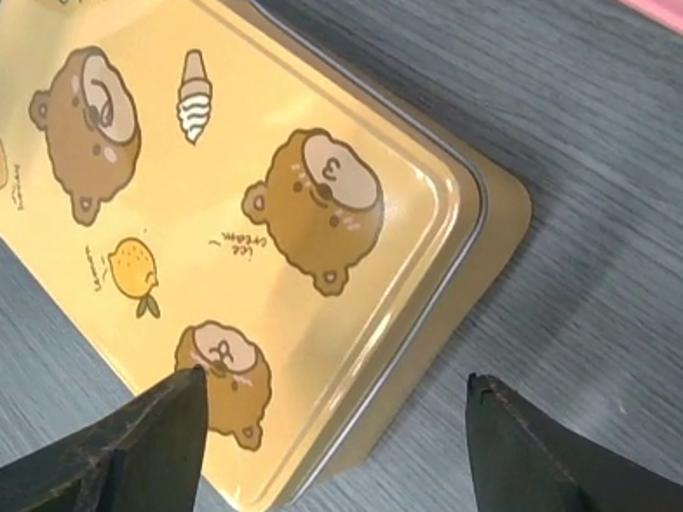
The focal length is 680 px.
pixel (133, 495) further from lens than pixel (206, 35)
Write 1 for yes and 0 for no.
0
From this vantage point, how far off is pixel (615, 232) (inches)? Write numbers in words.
seven inches
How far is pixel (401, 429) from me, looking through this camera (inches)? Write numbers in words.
nine inches
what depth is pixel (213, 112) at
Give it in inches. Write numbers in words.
seven inches
